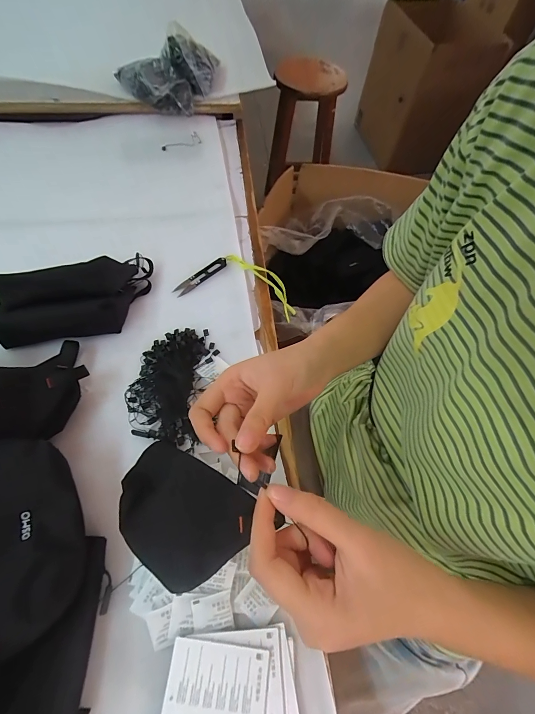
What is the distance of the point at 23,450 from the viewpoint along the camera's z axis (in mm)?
337

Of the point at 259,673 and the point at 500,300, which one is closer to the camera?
the point at 500,300

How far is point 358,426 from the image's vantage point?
15.23 inches

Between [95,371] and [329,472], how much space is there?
0.351 m

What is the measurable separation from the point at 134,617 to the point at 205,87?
95.2 centimetres

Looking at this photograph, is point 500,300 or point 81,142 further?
point 81,142

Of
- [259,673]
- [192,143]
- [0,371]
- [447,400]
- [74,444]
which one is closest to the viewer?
[447,400]

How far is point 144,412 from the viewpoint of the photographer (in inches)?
16.36

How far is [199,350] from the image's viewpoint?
1.544ft

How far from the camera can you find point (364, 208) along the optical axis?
1.062 m

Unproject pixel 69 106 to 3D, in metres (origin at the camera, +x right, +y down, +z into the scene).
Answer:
(-0.426, -0.536, 0.694)

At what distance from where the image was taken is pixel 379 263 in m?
1.135

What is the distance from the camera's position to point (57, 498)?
32.6 centimetres

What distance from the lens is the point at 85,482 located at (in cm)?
38.5

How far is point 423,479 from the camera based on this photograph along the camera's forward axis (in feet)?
0.903

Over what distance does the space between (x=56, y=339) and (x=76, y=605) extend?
1.059 ft

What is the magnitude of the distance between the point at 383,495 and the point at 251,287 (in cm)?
36.3

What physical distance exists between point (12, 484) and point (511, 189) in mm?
477

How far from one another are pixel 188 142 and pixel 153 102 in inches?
4.37

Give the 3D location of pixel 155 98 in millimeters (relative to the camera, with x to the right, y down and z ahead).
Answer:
(-237, -545, 691)

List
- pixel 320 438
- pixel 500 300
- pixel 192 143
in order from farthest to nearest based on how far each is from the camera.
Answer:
pixel 192 143 → pixel 320 438 → pixel 500 300

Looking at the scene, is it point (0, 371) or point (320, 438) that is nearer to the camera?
point (0, 371)

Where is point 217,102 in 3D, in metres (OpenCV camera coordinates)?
(-0.115, -0.584, 0.754)
